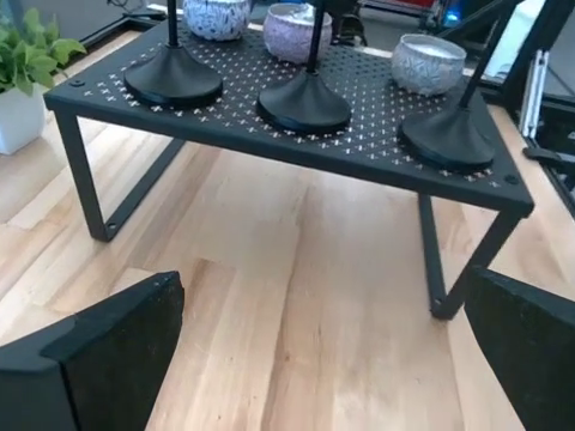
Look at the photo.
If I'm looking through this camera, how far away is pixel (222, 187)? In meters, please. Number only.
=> 0.422
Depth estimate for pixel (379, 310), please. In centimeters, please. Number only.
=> 33.1
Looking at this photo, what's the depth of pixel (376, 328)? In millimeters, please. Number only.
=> 317
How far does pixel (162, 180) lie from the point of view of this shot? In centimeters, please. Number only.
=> 41.5
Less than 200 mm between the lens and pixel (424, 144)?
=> No
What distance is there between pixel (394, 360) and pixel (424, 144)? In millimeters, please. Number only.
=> 165
